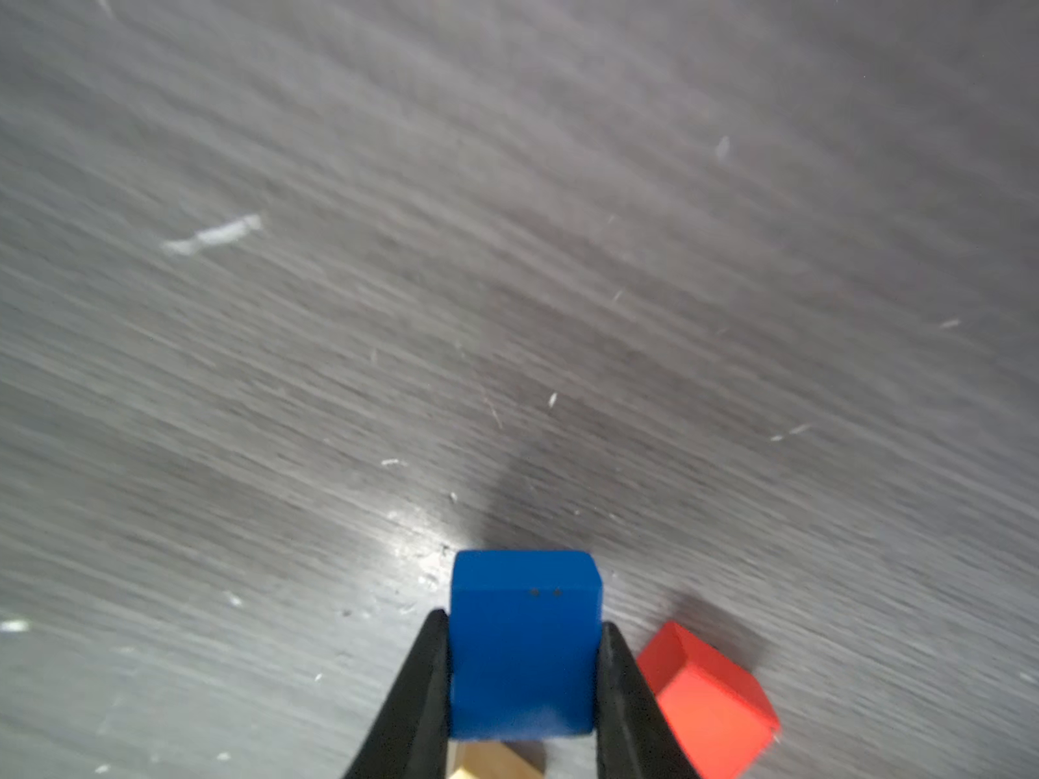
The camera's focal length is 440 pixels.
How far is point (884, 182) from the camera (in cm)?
9.4
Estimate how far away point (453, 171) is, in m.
0.095
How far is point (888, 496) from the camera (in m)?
0.109
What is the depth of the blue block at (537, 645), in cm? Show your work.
Physical span ≈ 2.7 cm
Opposite edges: (450, 645), (597, 645)
Apparent span = 597 − 450 = 147 px
Depth = focal length × physical span / apparent span = 440 × 2.7 / 147 = 8.1 cm
